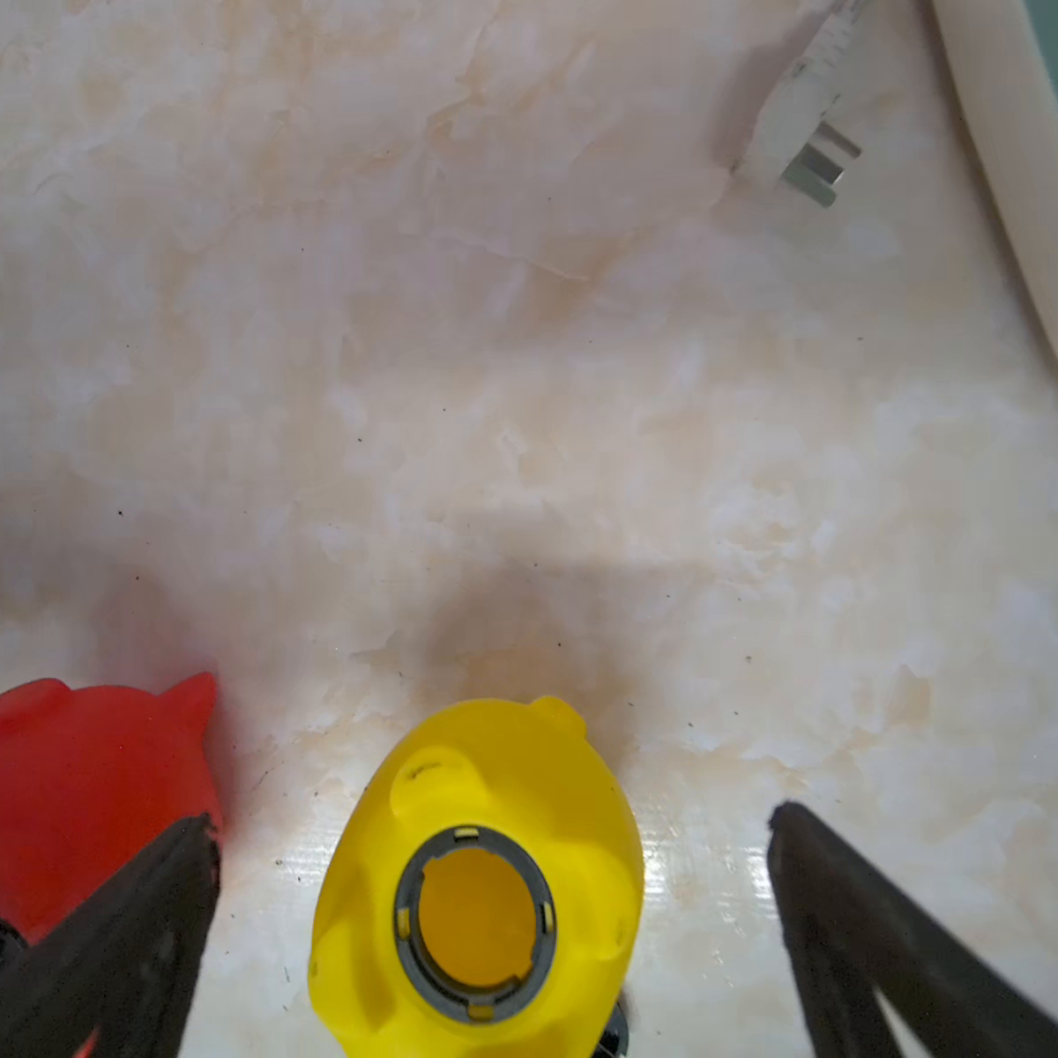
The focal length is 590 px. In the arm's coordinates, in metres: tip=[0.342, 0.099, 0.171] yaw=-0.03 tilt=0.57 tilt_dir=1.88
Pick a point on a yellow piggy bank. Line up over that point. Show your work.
Yellow piggy bank: at (491, 760)
Going straight down, the gripper lands at: (573, 664)
Gap right in the image ≈ -0.017 m
Gap up in the image ≈ -0.012 m
Image right, in the arm's axes = (cos(yaw), sin(yaw)) = (cos(-0.03), sin(-0.03)) = (1.000, -0.030)
Image up, in the arm's axes = (-sin(yaw), cos(yaw)) = (0.030, 1.000)
Move = gap right × image right + gap up × image up = -0.017 × (1.000, -0.030) + (-0.012) × (0.030, 1.000) = (-0.017, -0.011) m
New position = tip + move = (0.342, 0.099) + (-0.017, -0.011) = (0.325, 0.088) m
Distance to move = √((-0.017)² + (-0.011)²) = 0.02025 m
Already lined up (within 0.02 m)? 0.02025 ≥ 0.02, so no
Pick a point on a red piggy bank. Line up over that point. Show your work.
Red piggy bank: at (50, 786)
Going straight down, the gripper lands at: (573, 664)
Gap right in the image ≈ -0.174 m
Gap up in the image ≈ -0.032 m
Image right, in the arm's axes = (cos(yaw), sin(yaw)) = (cos(-0.03), sin(-0.03)) = (1.000, -0.030)
Image up, in the arm's axes = (-sin(yaw), cos(yaw)) = (0.030, 1.000)
Move = gap right × image right + gap up × image up = -0.174 × (1.000, -0.030) + (-0.032) × (0.030, 1.000) = (-0.175, -0.027) m
New position = tip + move = (0.342, 0.099) + (-0.175, -0.027) = (0.167, 0.072) m
Distance to move = √((-0.175)² + (-0.027)²) = 0.177 m
Already lined up (within 0.02 m)? 0.177 ≥ 0.02, so no
